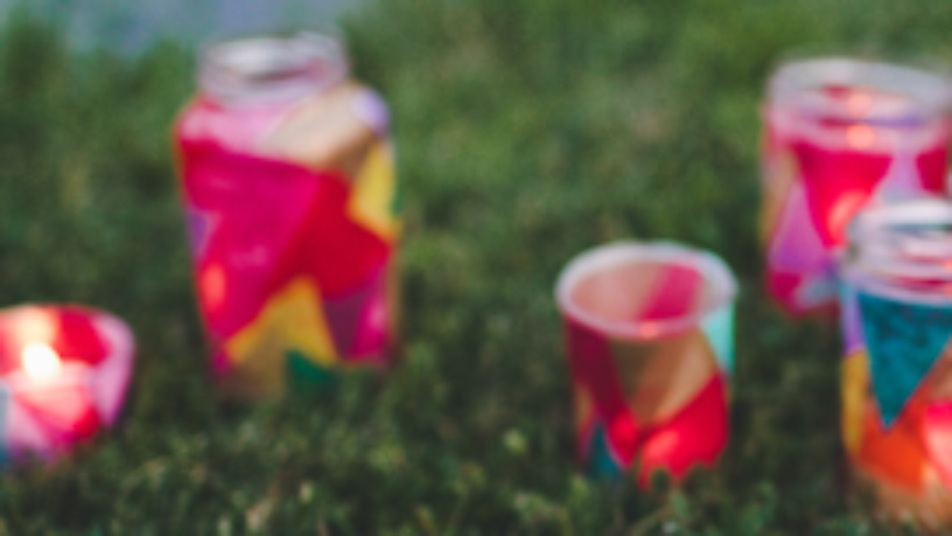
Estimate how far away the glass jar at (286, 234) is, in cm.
91.7
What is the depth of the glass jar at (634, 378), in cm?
87.6
